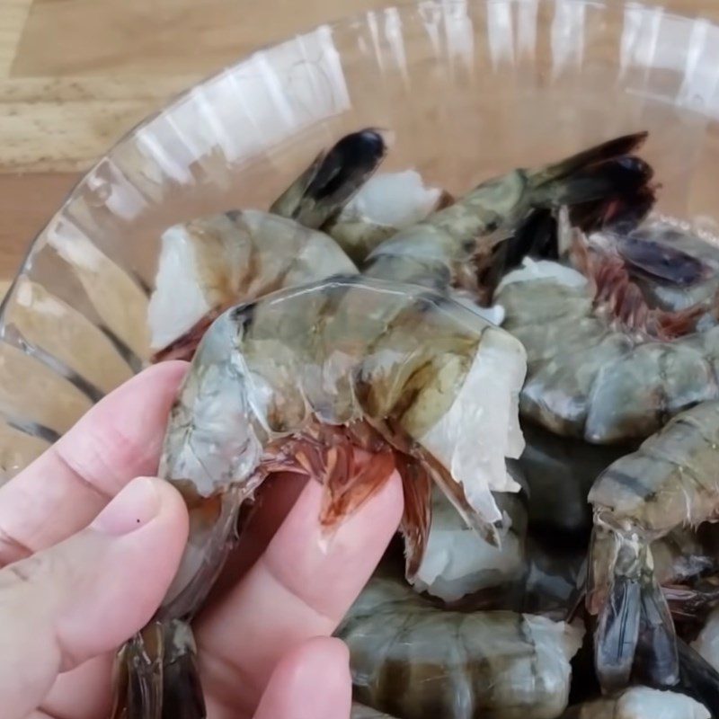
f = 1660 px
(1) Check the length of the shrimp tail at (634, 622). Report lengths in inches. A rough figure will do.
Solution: 1 inch.
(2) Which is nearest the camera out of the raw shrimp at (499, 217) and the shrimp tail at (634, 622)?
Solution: The shrimp tail.
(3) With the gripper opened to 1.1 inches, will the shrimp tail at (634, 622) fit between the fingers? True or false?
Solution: True.
